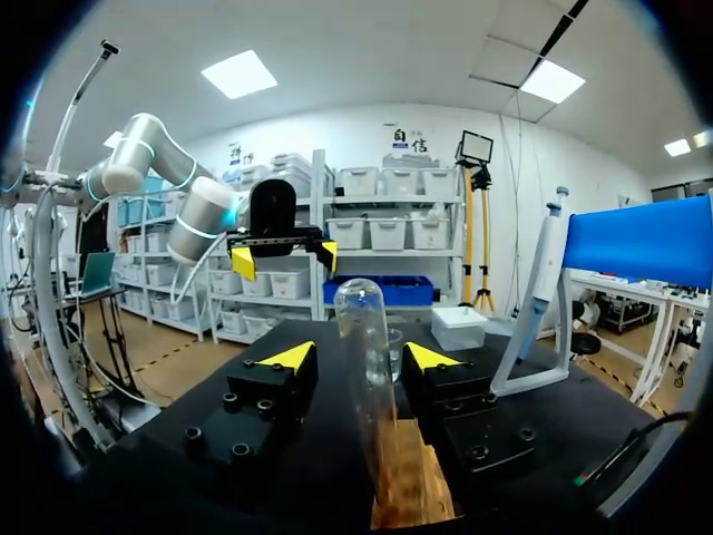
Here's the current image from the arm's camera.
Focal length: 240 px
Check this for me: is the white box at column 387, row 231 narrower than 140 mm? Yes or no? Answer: No.
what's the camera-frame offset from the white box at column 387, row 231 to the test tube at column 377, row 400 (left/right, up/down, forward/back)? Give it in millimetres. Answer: 182 to the left, 271 down, 1616 back
